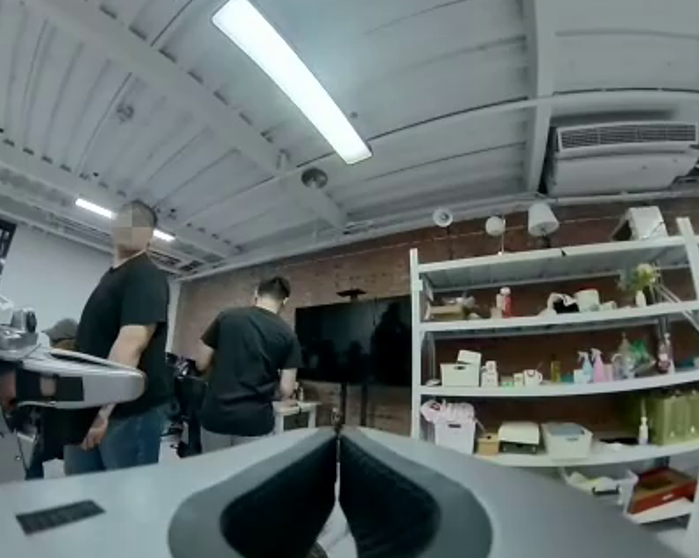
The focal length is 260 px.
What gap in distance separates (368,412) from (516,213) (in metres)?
2.32

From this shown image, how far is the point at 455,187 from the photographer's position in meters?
2.54

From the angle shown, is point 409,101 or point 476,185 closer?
point 409,101

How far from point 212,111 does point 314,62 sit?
2.453ft

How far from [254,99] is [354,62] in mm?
730

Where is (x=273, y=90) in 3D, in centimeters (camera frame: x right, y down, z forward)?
(-49.5, -128.0, 156.8)

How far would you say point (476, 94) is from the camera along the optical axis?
5.042ft

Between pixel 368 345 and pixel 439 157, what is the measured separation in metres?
1.71

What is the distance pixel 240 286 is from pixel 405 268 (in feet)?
7.99

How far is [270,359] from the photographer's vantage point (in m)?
1.20

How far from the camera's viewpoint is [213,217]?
3155 millimetres

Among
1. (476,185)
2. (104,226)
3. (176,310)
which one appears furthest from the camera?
(176,310)

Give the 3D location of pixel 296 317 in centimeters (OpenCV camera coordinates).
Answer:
(-50.9, 37.2, 250.8)

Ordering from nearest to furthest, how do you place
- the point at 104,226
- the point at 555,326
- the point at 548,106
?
the point at 548,106
the point at 555,326
the point at 104,226

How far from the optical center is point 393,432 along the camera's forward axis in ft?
7.07

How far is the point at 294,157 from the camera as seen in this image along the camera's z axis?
7.252ft

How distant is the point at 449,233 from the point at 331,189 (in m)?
1.24

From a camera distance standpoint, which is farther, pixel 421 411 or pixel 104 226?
pixel 104 226

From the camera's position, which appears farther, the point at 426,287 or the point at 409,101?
the point at 426,287

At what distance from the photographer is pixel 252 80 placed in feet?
4.83

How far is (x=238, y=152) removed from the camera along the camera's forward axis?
2112 mm

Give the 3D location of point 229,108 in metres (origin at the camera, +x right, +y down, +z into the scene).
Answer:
(-0.844, -1.245, 1.651)

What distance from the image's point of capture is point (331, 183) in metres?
2.58
